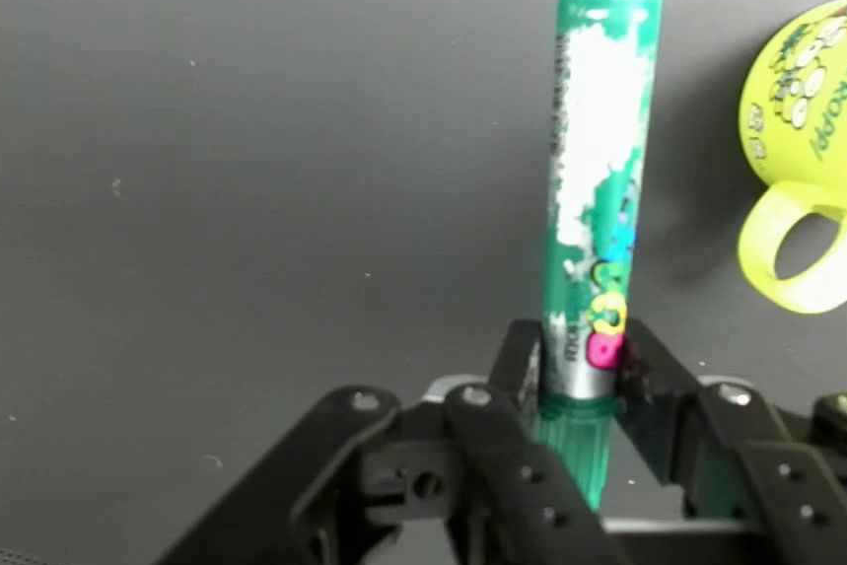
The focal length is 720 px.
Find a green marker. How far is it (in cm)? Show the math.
Position in the image: (604, 140)
Edge pixels: (547, 233), (634, 240)
Span in pixels = √((634 - 547)² + (240 - 233)²) = 87 px
Physical span ≈ 1.7 cm
Depth = focal length × physical span / span in pixels = 720 × 1.7 / 87 = 14.1 cm
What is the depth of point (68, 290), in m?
0.32
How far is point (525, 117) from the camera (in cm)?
30.1
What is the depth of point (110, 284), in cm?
31.9
